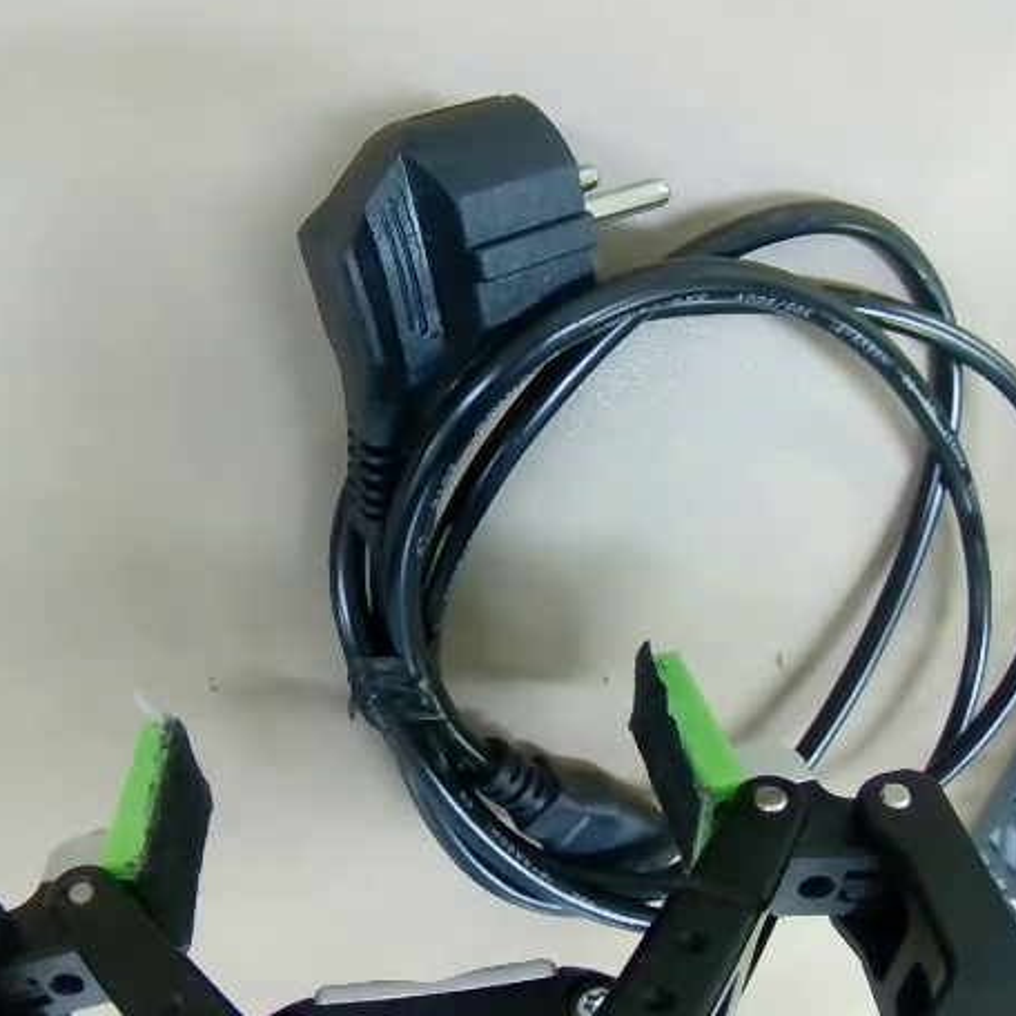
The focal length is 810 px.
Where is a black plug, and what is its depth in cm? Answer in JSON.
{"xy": [455, 226], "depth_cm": 9.9}
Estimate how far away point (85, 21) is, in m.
0.112
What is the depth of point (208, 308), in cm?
13.3
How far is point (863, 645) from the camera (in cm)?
16.6
